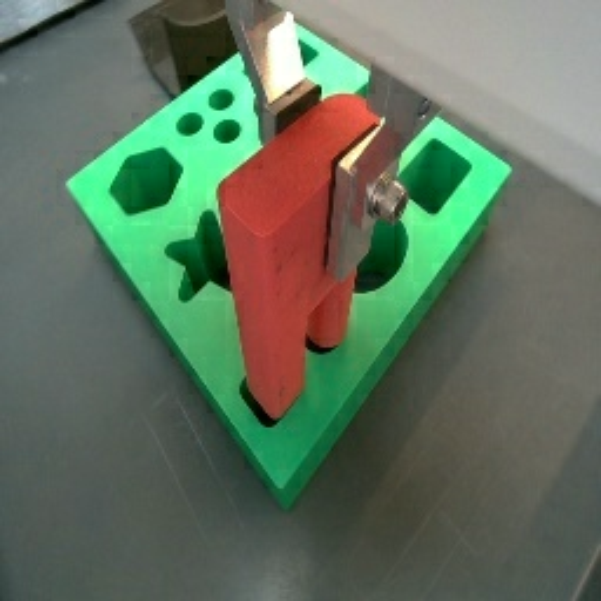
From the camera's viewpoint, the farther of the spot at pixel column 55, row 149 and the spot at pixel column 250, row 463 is the spot at pixel column 55, row 149.
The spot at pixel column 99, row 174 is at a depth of 27 cm.
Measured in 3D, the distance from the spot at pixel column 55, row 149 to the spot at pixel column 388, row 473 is 38 cm.
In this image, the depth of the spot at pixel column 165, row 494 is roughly 22 cm.
